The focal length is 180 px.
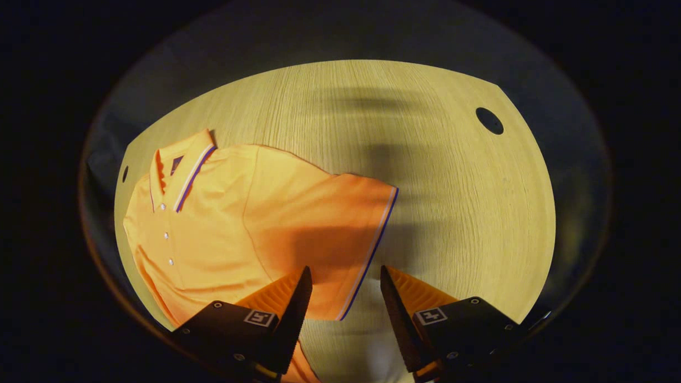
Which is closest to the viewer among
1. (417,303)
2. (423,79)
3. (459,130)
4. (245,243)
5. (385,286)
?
(417,303)

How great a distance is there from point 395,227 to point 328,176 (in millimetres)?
82

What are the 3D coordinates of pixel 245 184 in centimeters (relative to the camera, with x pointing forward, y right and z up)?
(17.0, -10.1, 0.9)

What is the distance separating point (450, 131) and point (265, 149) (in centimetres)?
22.0

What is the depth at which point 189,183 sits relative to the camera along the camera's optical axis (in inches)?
6.60

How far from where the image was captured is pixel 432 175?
0.531ft

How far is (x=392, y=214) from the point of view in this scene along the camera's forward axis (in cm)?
15.4

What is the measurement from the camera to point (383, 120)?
0.604ft

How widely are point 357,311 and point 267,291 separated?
0.088m

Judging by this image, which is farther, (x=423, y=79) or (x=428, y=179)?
(x=423, y=79)

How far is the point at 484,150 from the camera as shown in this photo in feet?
0.544

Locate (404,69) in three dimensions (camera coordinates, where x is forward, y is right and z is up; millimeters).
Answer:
(212, 104, 226)

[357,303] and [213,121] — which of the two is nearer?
[357,303]

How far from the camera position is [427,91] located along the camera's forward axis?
197 mm

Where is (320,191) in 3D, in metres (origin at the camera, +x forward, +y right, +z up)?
(0.163, -0.018, 0.000)

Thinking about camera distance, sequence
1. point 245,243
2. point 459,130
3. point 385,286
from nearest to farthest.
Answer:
point 385,286
point 245,243
point 459,130

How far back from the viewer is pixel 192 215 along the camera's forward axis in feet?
0.530

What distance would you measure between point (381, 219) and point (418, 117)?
145 millimetres

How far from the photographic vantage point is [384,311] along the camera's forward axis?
0.129 m

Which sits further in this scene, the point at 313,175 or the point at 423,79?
the point at 423,79

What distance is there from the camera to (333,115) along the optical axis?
19.0 centimetres

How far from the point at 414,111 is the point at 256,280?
277mm
